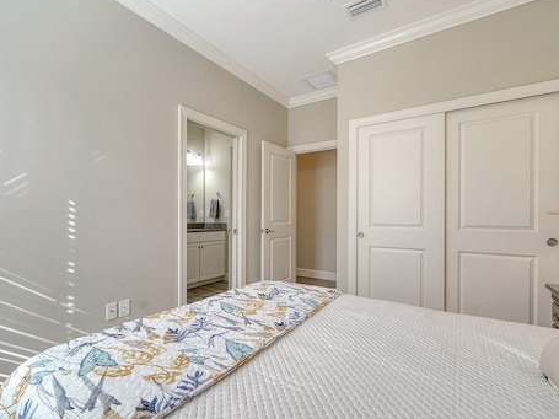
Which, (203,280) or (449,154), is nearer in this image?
(449,154)

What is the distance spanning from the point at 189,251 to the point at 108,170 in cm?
214

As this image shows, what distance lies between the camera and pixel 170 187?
2441 millimetres

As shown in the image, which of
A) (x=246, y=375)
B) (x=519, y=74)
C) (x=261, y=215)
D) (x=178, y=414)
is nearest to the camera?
(x=178, y=414)

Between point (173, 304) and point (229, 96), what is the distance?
7.00ft

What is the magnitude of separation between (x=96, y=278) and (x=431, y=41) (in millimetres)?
3228

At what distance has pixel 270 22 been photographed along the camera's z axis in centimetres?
247

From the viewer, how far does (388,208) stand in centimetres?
268

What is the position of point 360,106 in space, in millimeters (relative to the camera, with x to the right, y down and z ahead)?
(791, -1005, 2854)

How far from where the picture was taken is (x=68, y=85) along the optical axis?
1.83m

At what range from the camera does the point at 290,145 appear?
4.04 meters

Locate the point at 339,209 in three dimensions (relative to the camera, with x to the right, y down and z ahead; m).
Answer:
(0.62, 0.00, 2.97)

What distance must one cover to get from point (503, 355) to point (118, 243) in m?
2.20

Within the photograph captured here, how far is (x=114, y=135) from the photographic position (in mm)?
2061

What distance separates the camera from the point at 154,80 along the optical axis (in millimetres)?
2334

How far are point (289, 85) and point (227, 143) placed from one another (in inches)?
58.9

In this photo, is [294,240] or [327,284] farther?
[327,284]

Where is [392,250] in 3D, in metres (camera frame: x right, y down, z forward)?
(1.03, 0.37, 2.65)

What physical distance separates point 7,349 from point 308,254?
4249 mm

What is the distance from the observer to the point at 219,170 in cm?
480

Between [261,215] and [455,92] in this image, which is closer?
[455,92]

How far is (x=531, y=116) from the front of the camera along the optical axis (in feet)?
7.12

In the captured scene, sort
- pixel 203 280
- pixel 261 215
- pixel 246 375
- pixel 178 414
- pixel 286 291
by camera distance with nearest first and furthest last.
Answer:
pixel 178 414
pixel 246 375
pixel 286 291
pixel 261 215
pixel 203 280
